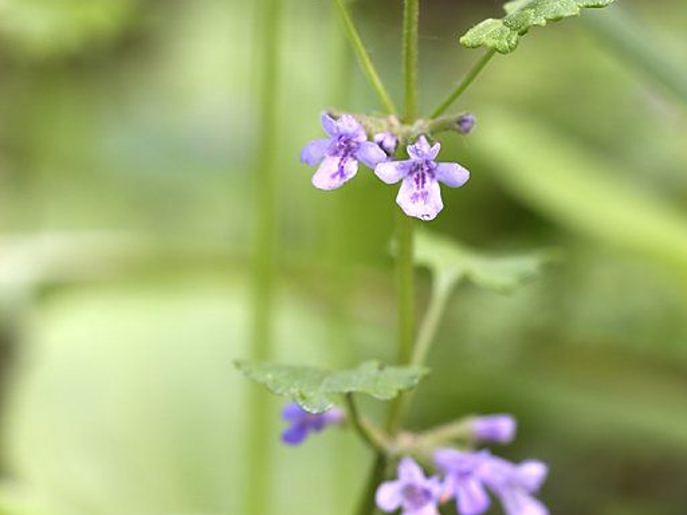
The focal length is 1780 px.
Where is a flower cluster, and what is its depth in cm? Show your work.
Pixel: (468, 484)
Opposite edges: (375, 496), (546, 474)
Span in pixels = sqrt((546 - 375)^2 + (496 - 474)^2) = 172 px
Physical span: about 2.3 cm
Depth = focal length * physical span / span in pixels = 1780 * 2.3 / 172 = 23.8 cm
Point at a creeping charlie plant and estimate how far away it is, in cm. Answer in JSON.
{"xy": [403, 141], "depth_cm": 22.8}
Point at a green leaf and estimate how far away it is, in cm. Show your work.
Pixel: (332, 382)
Opposite edges: (235, 365), (419, 381)
Span in pixels = sqrt((419 - 235)^2 + (381 - 365)^2) = 185 px
Physical span: about 2.3 cm
Depth = focal length * physical span / span in pixels = 1780 * 2.3 / 185 = 22.1 cm
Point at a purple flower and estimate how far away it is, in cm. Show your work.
Pixel: (498, 482)
Opposite edges: (434, 460), (546, 510)
Span in pixels = sqrt((546 - 434)^2 + (510 - 460)^2) = 123 px
Physical span: about 1.7 cm
Depth = focal length * physical span / span in pixels = 1780 * 1.7 / 123 = 24.6 cm
